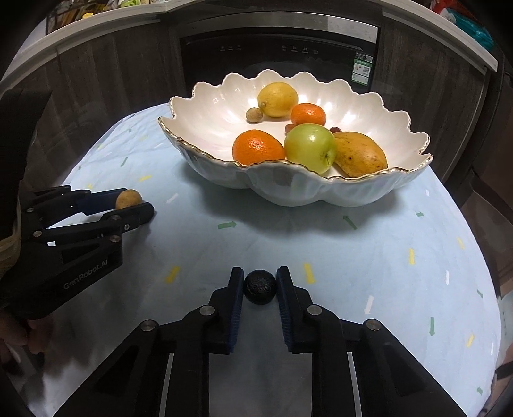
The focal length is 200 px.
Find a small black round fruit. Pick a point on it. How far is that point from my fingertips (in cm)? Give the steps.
Where the fingertips would meet: at (261, 276), depth ≈ 12.9 cm
Small black round fruit: at (260, 286), depth ≈ 11.2 cm
Ahead = object depth − fingertip depth = 11.2 − 12.9 = -1.7 cm
Right of the fingertips ≈ -0.1 cm
Down from the fingertips ≈ 0.1 cm
Distance = √(ahead² + right² + down²) = √((-1.7)² + (-0.1)² + 0.1²) = 1.7 cm
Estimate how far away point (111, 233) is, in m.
0.102
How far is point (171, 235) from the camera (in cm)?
14.6
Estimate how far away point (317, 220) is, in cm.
15.5
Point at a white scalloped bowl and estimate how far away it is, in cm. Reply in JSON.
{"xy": [208, 112], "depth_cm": 21.7}
